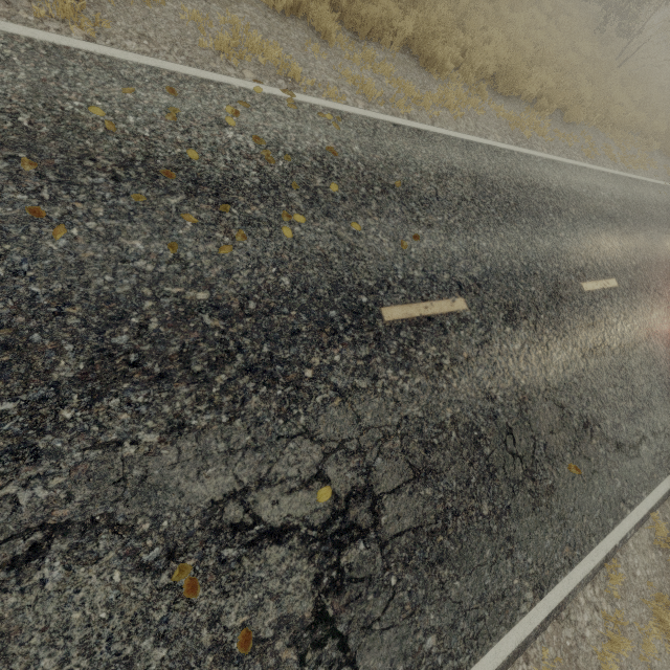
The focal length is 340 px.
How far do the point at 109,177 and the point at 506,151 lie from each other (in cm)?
779

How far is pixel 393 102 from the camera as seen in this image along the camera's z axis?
20.8 feet

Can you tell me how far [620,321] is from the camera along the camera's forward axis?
265 inches

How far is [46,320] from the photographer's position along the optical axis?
255 centimetres

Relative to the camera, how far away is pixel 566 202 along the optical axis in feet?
25.5

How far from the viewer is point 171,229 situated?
3.26 meters

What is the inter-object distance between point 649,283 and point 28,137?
37.9ft

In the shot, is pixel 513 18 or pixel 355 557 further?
pixel 513 18

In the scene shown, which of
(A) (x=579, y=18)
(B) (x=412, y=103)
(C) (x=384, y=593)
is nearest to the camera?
(C) (x=384, y=593)

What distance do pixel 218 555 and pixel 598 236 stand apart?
961 cm

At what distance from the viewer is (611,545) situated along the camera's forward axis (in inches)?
180

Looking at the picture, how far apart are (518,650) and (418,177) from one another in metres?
6.22

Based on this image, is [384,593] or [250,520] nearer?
[250,520]

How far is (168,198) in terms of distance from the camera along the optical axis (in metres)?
3.38

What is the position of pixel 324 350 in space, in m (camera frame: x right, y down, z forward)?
(-0.12, 0.16, 3.52)

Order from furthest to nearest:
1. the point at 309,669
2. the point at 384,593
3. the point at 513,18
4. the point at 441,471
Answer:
the point at 513,18 → the point at 441,471 → the point at 384,593 → the point at 309,669

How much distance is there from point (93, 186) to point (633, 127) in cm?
1858

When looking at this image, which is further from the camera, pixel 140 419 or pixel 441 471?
pixel 441 471

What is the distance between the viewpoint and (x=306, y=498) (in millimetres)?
2943

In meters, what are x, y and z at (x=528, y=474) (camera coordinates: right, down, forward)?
(2.45, 1.77, 4.24)

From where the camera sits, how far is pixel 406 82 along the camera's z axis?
6648 millimetres

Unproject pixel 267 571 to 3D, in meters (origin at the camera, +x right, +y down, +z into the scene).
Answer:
(-0.53, 1.86, 2.64)

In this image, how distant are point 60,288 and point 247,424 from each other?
1855 millimetres
